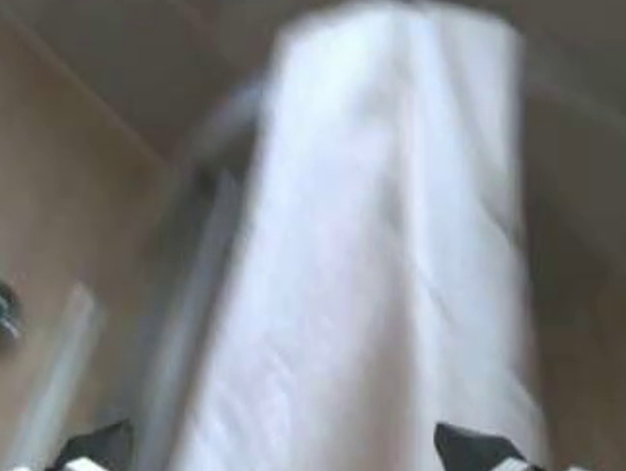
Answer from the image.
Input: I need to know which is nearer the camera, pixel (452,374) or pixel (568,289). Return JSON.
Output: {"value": "pixel (452,374)"}
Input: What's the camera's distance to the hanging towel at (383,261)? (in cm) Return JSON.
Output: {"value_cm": 47.7}
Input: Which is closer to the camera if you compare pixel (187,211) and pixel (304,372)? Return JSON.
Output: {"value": "pixel (304,372)"}
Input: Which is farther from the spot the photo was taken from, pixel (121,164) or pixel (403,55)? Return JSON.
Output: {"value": "pixel (121,164)"}
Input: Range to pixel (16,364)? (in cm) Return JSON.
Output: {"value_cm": 101.7}
